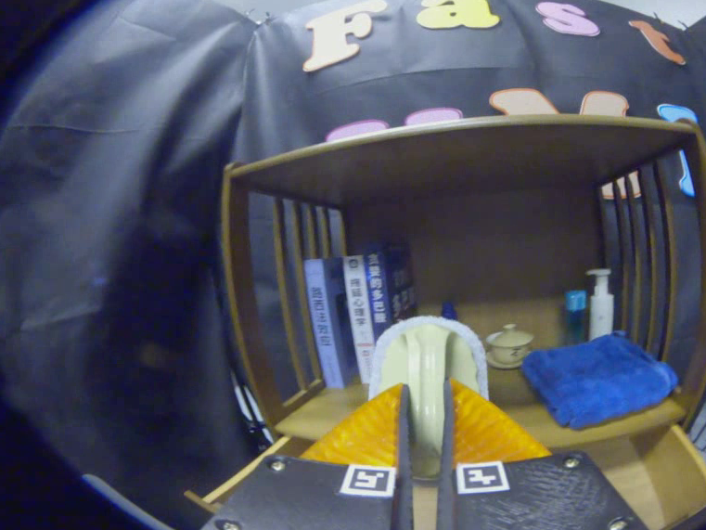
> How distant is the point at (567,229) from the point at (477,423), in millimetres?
544 mm or so.
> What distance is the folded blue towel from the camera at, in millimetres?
Approximately 251 mm.
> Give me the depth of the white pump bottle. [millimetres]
It's about 378 mm away.
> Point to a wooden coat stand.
I don't see a wooden coat stand.
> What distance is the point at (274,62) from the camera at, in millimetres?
That's 715 mm.
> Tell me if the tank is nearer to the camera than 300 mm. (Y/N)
I'd need a view that shows the tank, and this one doesn't.
